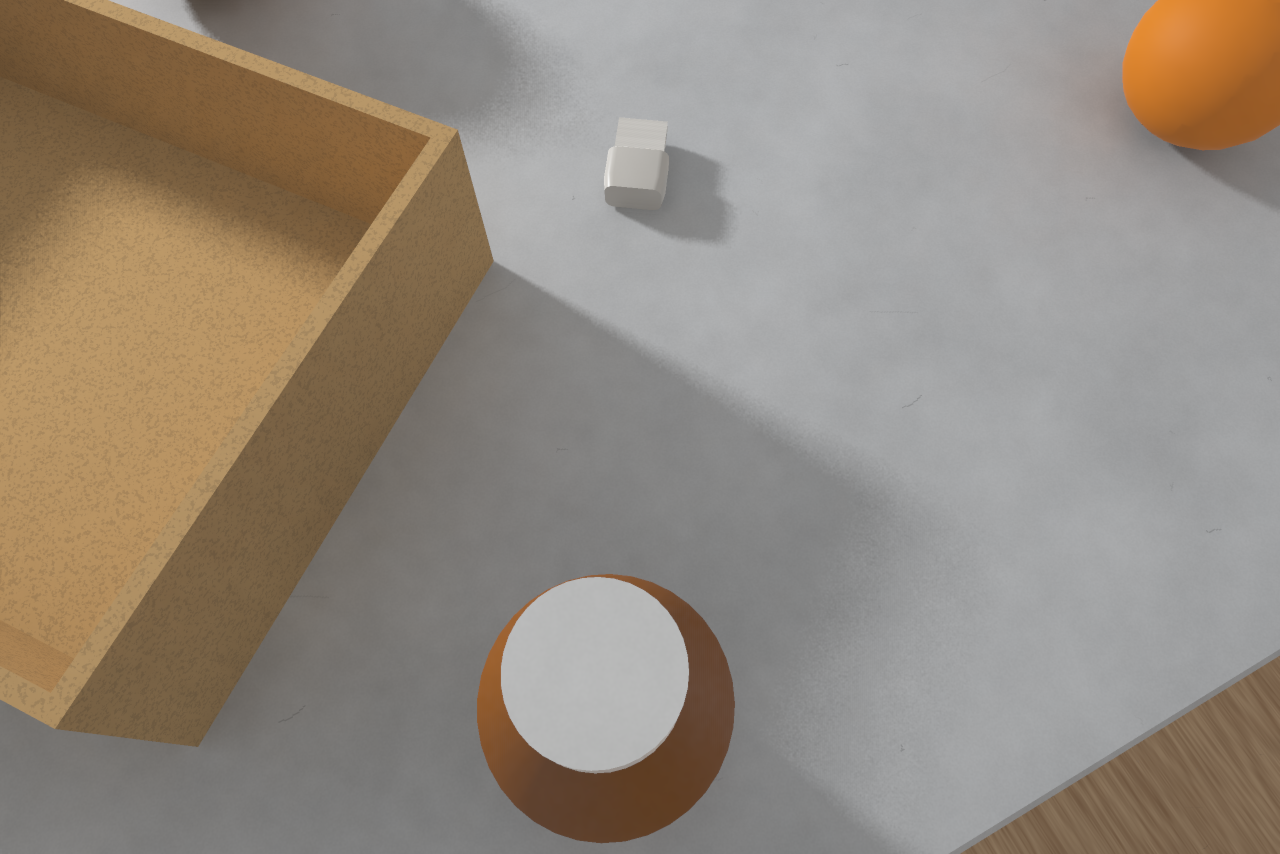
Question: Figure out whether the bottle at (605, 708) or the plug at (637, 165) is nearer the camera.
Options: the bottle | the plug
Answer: the bottle

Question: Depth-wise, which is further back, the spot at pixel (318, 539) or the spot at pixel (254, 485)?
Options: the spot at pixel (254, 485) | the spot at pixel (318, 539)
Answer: the spot at pixel (318, 539)

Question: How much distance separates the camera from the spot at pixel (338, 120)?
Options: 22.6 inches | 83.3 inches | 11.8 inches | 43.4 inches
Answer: 11.8 inches

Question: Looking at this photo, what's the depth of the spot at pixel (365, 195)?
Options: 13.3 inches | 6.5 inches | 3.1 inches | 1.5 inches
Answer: 13.3 inches

